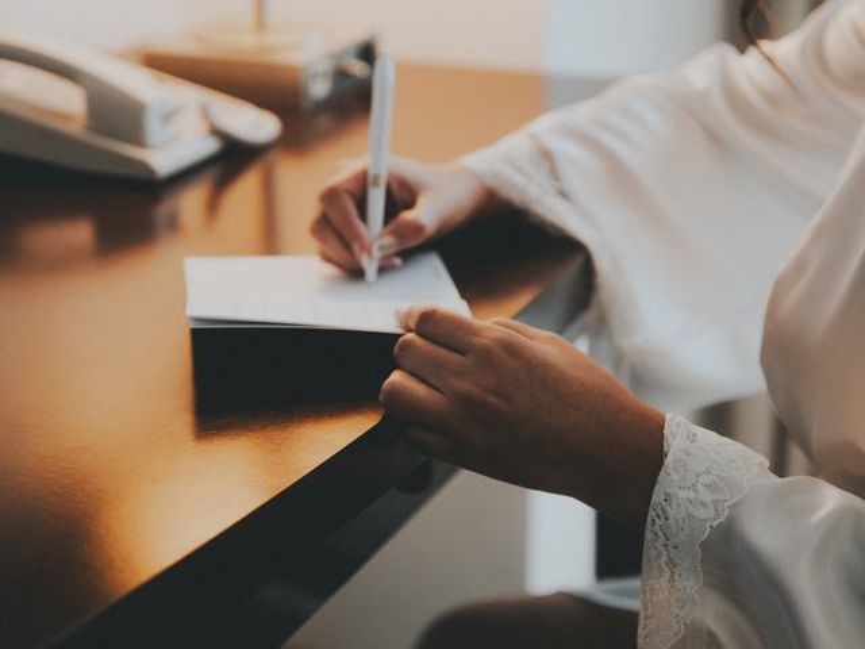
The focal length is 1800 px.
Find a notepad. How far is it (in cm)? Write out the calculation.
Position in the image: (311, 292)
Endpoints: (187, 292), (457, 292)
Size in the image = 457 - 187 = 270 px
Physical size ~ 15.5 cm
Distance from the camera = focal length * physical size / size in the image = 1800 * 15.5 / 270 = 103.3 cm
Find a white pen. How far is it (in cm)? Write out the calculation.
Position in the image: (377, 160)
Endpoints: (369, 279), (385, 54)
Size in the image = sqrt((385 - 369)**2 + (279 - 54)**2) = 226 px
Physical size ~ 13.3 cm
Distance from the camera = focal length * physical size / size in the image = 1800 * 13.3 / 226 = 105.9 cm
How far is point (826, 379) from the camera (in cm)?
98.4
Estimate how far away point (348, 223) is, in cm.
108.6
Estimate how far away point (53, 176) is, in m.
1.266
